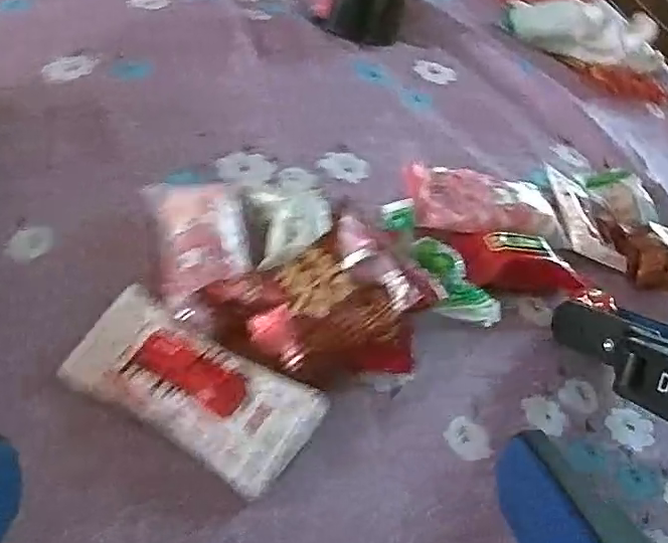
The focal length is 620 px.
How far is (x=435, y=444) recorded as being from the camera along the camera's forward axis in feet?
0.69

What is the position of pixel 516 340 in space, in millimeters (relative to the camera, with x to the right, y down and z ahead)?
(78, 29, 255)

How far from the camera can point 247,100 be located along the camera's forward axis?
31.1 cm

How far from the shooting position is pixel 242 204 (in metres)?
0.25

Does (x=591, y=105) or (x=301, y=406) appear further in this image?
(x=591, y=105)

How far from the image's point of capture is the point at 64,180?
239mm

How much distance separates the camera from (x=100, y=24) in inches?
12.80

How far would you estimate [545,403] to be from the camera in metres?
0.24

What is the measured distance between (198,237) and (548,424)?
5.98 inches

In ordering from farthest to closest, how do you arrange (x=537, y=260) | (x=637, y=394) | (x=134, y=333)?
(x=537, y=260)
(x=134, y=333)
(x=637, y=394)

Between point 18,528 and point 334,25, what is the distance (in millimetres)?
341

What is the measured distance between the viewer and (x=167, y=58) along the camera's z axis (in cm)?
31.6

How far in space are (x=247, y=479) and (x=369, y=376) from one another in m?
0.06

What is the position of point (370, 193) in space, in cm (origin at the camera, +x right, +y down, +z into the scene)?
(1.7, -3.6, 28.9)

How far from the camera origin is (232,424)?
0.583ft

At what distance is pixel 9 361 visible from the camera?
180 mm

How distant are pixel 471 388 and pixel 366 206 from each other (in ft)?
0.32

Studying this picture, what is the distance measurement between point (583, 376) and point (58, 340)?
21.1cm

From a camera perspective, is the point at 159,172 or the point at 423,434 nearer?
the point at 423,434

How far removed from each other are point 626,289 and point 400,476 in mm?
178

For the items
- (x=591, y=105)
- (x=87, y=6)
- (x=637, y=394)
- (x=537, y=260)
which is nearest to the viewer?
(x=637, y=394)

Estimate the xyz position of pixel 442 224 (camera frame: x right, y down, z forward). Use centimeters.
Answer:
(4.8, -2.0, 27.0)
